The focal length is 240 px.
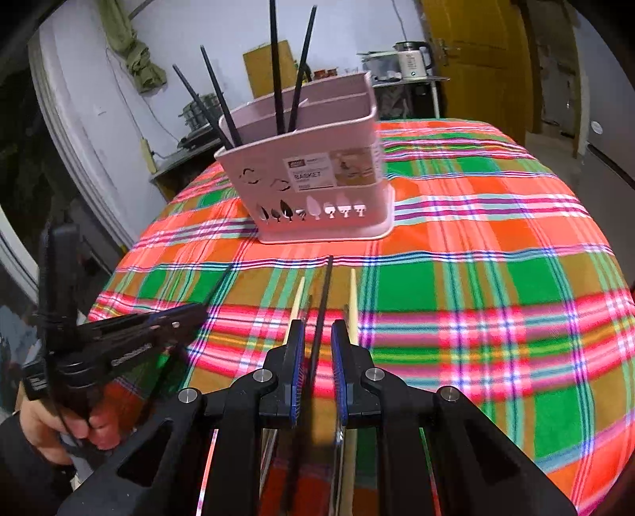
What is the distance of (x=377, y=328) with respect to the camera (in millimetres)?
159

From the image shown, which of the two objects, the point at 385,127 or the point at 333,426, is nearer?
the point at 333,426

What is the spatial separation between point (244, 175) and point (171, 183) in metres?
1.50

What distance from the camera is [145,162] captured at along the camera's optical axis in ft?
3.71

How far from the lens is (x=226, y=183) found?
0.42 metres

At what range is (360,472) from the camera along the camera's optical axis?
9.6 cm

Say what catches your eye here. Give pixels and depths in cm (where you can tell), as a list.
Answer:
- yellow door [480,60]
- pink utensil basket [313,174]: 18.9 cm
- black chopstick [323,293]: 19.2 cm

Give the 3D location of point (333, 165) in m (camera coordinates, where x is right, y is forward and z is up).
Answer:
(0.014, 0.178, 0.078)

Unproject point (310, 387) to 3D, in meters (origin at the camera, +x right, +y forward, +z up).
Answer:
(-0.003, 0.144, -0.077)

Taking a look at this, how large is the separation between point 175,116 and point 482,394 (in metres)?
2.02

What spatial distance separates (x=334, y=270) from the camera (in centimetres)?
20.5

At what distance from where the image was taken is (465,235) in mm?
184

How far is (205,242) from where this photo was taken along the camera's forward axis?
29.9 cm

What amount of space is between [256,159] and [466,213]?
20.0cm

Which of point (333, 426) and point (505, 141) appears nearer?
point (333, 426)

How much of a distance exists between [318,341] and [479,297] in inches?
4.71

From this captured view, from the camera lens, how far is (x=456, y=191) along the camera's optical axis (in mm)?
226

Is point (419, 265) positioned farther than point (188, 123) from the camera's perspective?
No
